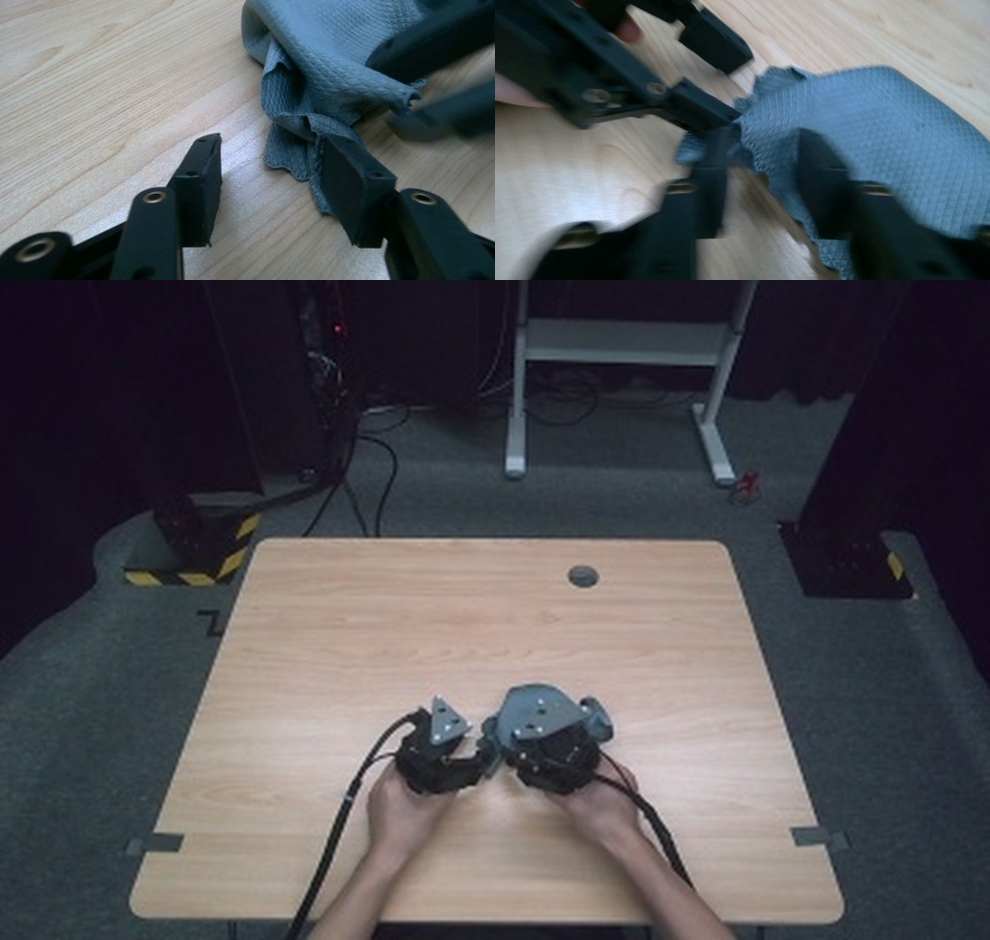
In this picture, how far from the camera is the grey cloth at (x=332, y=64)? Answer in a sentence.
It's about 8.3 cm away.
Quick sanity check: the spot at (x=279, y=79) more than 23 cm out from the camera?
No
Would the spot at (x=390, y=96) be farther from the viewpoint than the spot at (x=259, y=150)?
No
